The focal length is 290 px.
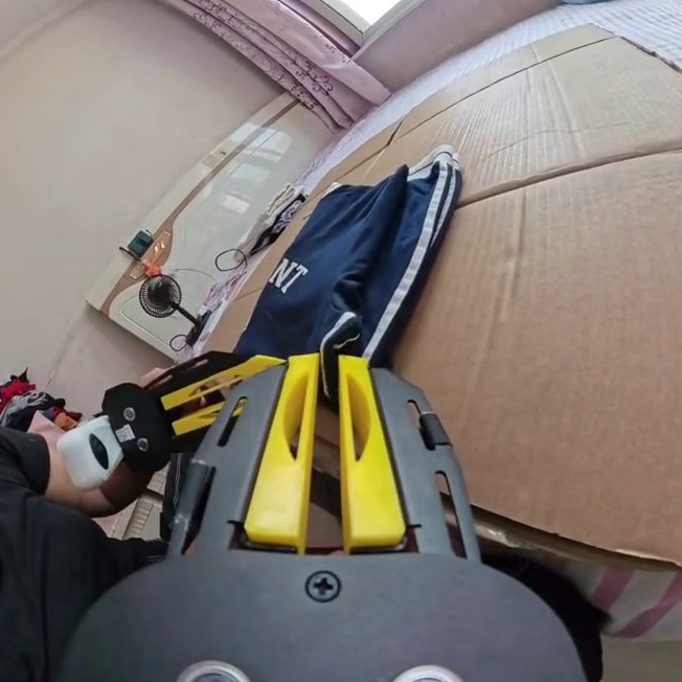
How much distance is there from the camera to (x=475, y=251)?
0.674 metres

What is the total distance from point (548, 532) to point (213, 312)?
3.810 m

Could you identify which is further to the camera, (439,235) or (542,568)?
(439,235)

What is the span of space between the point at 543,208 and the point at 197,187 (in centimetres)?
570.2

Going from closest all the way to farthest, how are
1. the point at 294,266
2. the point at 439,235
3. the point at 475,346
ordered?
the point at 475,346, the point at 439,235, the point at 294,266

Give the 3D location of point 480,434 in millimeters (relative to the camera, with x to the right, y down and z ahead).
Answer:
(234, 149, 438)

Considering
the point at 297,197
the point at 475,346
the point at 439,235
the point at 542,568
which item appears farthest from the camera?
the point at 297,197

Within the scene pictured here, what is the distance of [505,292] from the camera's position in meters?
0.548

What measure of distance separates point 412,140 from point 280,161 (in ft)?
15.958

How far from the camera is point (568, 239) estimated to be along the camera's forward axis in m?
0.483

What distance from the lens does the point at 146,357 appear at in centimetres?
444.9

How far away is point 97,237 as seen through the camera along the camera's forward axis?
384.9 centimetres

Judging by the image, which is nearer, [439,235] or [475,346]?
[475,346]

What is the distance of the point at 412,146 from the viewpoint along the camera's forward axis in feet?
5.167

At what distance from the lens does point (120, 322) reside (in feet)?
12.823

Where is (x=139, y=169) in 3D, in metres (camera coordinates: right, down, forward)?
(-3.621, -3.271, 4.141)

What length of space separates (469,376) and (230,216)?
213.15 inches

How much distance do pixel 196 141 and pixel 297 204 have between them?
3325mm

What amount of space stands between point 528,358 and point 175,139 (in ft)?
21.818

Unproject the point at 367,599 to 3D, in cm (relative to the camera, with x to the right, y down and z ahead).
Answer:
(1.7, 13.8, 11.9)

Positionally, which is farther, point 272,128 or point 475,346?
point 272,128

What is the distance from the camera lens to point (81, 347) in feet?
12.402

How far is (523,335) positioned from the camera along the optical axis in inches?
18.60
